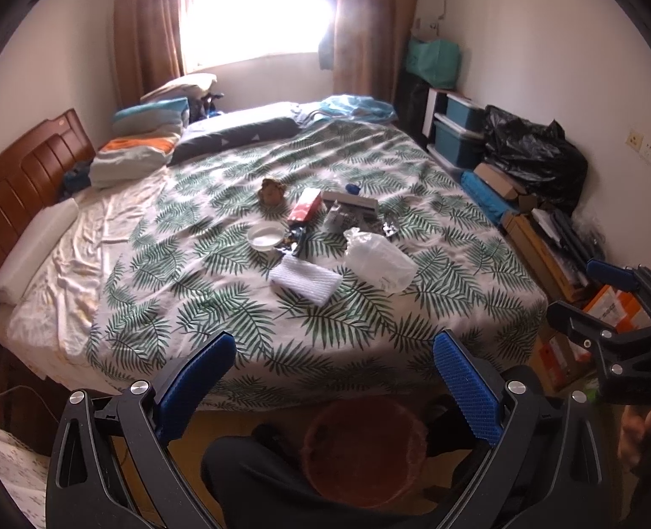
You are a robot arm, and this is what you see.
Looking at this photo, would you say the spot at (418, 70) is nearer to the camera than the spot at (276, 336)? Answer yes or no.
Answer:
no
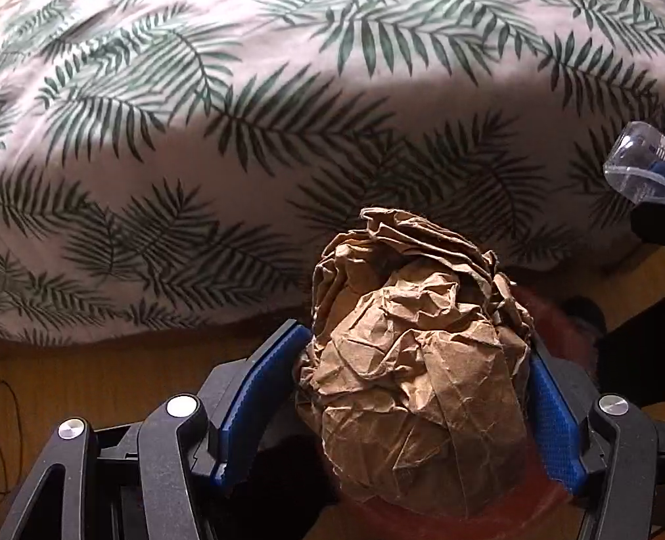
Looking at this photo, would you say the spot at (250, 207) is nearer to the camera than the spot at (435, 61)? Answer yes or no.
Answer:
no
